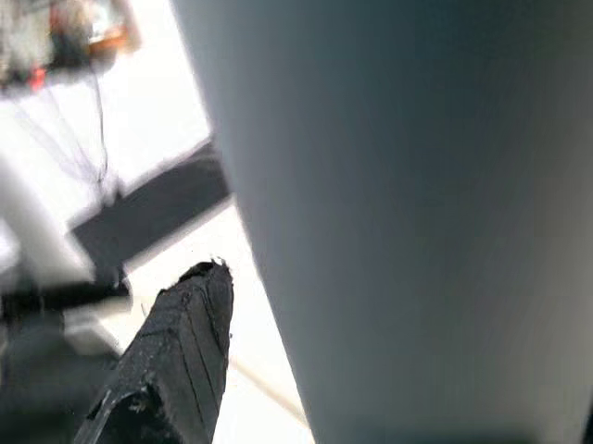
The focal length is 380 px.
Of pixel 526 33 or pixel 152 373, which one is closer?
pixel 526 33

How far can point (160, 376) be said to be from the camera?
0.060m

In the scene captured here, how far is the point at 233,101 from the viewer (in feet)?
0.166

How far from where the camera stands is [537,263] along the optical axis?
0.050 m

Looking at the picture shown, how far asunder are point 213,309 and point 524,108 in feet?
0.227

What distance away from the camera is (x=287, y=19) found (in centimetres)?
4.1

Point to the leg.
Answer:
(417, 232)

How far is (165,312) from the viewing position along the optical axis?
0.072m

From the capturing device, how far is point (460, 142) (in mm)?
41

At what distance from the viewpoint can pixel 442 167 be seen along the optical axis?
4.3cm

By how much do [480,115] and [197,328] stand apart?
0.062 metres

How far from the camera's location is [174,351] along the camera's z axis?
0.065 meters

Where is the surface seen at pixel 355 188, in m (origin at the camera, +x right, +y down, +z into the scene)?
(0.007, -0.004, 0.046)

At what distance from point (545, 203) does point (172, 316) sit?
0.062 m

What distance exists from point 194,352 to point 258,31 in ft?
0.186

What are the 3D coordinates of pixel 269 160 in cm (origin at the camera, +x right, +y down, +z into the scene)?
(-0.4, -0.8, 5.1)

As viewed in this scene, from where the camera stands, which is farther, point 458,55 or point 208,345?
point 208,345
